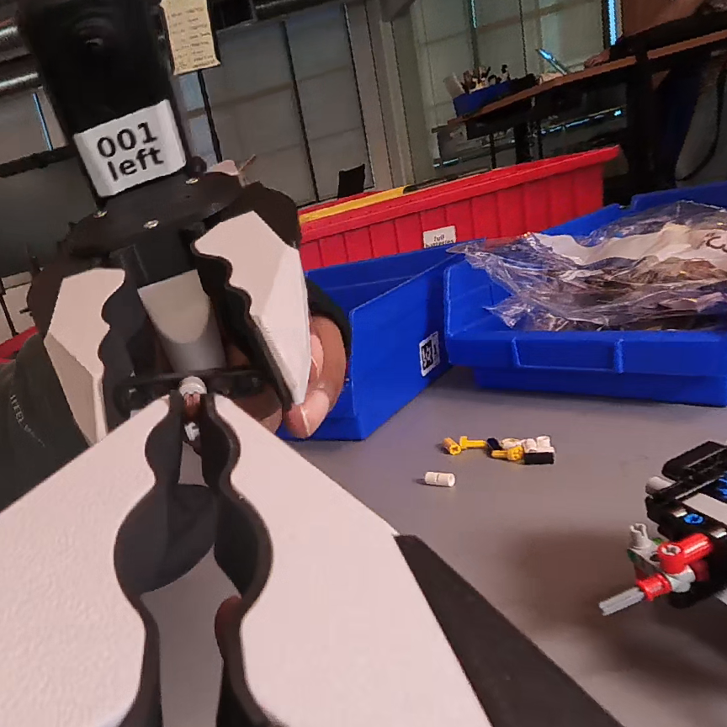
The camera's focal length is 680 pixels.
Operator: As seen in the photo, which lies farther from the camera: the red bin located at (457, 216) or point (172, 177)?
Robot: Between the red bin located at (457, 216) and point (172, 177), the more distant from the lens is the red bin located at (457, 216).
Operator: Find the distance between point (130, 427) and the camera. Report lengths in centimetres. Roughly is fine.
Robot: The distance between the lens and point (130, 427) is 11 cm.
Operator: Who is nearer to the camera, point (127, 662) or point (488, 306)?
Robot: From the camera's viewpoint, the closer of point (127, 662) and point (488, 306) is point (127, 662).
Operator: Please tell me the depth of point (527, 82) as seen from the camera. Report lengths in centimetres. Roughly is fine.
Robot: From where the picture was taken, point (527, 82) is about 382 cm away.
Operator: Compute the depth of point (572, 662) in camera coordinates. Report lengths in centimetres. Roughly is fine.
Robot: The distance from the camera to point (572, 662) is 27 cm.
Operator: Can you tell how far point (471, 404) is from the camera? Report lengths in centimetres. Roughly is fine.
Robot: From where the picture was taken, point (471, 404) is about 58 cm away.
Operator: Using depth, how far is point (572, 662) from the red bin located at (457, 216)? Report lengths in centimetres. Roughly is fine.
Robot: The straight-line distance between point (572, 662) and the red bin located at (457, 216) is 72 cm.
